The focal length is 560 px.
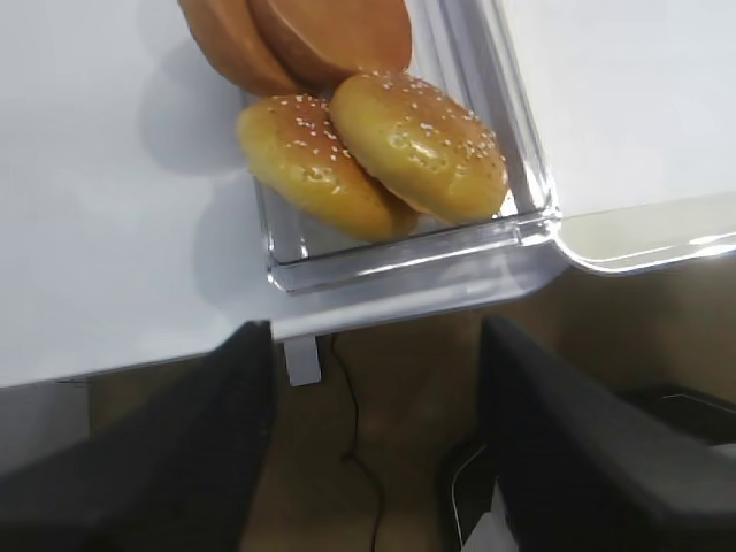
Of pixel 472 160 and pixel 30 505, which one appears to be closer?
pixel 30 505

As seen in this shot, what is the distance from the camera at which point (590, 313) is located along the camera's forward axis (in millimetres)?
1106

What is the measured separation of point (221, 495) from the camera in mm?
86

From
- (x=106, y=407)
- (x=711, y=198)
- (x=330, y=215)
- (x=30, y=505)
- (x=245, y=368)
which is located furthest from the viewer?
(x=106, y=407)

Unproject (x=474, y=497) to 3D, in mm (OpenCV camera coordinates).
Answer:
(183, 432, 990)

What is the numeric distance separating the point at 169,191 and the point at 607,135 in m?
0.247

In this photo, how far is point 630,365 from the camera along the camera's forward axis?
1079 mm

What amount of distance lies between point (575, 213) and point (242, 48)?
18.7 cm

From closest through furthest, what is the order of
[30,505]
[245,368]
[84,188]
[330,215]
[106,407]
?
[30,505], [245,368], [330,215], [84,188], [106,407]

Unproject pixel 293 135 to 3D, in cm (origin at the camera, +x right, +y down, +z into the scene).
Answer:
(-3.1, -4.7, 23.3)

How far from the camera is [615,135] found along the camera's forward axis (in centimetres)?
30.8

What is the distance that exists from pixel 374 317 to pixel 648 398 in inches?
37.55

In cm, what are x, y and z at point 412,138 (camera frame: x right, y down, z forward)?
(1.8, -4.6, 23.1)

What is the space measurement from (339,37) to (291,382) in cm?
93.6

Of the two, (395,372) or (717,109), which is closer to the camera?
(717,109)

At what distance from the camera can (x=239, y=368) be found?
95mm

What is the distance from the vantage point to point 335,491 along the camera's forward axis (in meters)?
1.082

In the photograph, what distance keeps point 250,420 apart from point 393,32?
25.5cm

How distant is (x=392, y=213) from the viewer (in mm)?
246

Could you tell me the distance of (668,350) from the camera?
1.074m

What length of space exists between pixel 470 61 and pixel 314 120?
128 millimetres

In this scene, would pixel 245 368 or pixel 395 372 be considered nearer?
pixel 245 368

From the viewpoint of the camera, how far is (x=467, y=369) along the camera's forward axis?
1.102 metres
